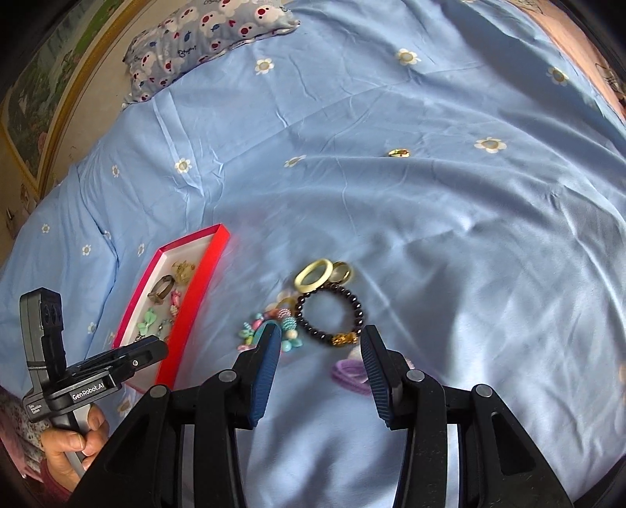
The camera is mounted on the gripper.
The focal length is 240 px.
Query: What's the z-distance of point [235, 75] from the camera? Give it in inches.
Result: 16.5
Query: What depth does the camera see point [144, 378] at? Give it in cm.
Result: 25.6
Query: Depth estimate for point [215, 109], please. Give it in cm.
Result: 46.4
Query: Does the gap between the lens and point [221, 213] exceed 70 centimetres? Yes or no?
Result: no
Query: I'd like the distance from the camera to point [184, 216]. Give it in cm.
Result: 55.2
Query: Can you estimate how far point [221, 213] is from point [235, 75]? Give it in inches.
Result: 14.3
